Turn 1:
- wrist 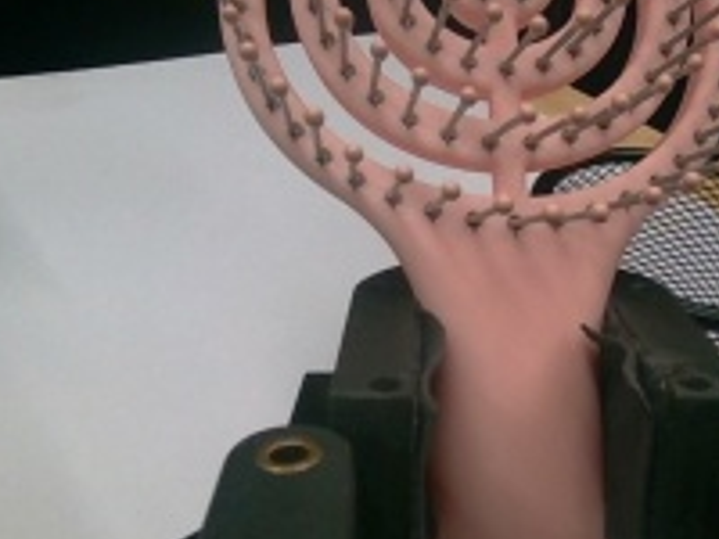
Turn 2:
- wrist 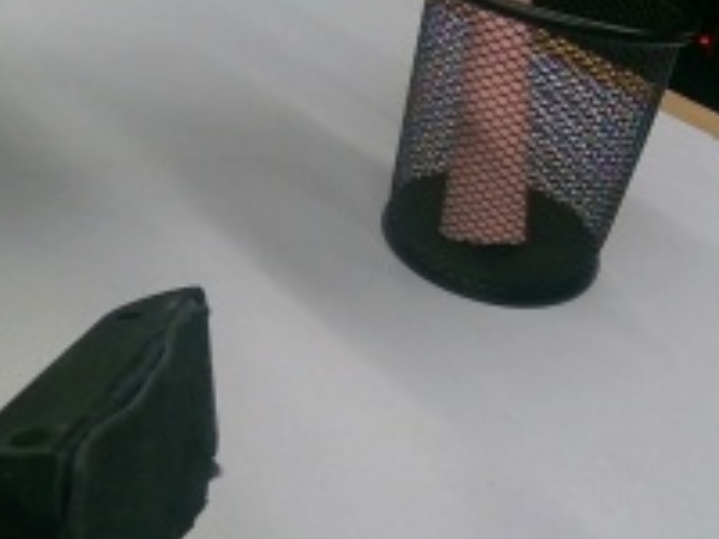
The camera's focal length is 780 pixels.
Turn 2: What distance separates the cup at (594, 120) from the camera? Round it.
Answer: ~0.23 meters
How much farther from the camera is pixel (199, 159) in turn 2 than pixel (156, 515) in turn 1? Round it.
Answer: 0.08 meters
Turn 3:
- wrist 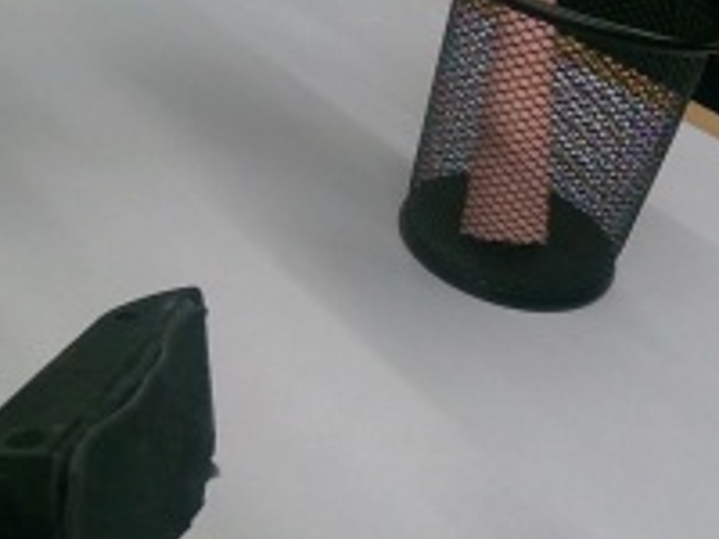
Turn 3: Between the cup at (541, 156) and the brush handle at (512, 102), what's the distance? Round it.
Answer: ~0.02 meters
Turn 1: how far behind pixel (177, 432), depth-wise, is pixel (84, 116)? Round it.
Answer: ~0.19 meters
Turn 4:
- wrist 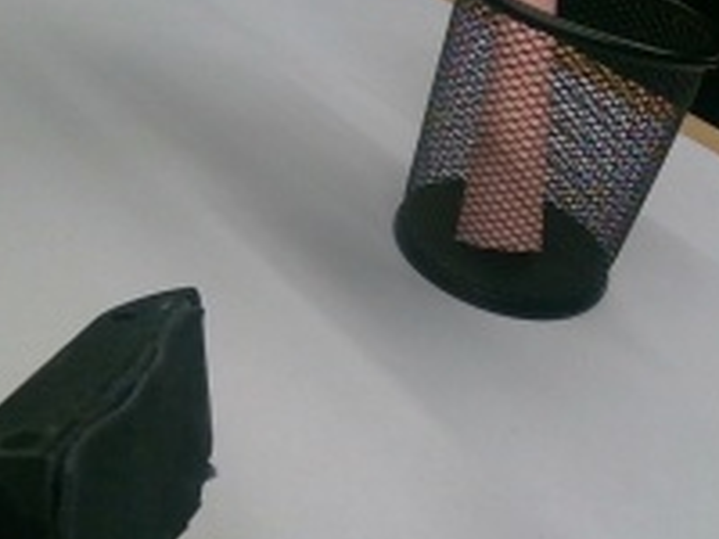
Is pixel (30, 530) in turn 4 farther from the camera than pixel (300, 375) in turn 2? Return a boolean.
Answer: false
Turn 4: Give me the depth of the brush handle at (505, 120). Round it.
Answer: ~0.23 meters
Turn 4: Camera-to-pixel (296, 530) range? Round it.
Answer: ~0.18 meters
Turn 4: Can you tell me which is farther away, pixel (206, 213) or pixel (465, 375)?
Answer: pixel (206, 213)
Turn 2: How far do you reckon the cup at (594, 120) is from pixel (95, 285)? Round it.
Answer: ~0.16 meters
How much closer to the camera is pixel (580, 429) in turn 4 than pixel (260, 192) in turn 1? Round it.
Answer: 0.18 meters
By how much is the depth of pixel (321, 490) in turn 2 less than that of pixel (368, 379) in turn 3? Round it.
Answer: 0.03 meters
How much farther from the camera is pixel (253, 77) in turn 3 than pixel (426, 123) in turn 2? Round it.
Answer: 0.12 meters
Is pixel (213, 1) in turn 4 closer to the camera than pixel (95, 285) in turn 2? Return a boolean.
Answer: false
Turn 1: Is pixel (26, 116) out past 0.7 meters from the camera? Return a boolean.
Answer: false
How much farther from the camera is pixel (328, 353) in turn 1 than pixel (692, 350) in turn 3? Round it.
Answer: 0.04 meters
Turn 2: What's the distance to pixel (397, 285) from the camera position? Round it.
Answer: ~0.26 meters
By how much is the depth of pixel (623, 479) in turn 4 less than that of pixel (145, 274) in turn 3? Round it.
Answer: 0.03 meters
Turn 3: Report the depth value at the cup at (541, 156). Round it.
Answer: ~0.23 meters
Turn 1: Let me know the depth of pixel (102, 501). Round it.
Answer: ~0.24 meters
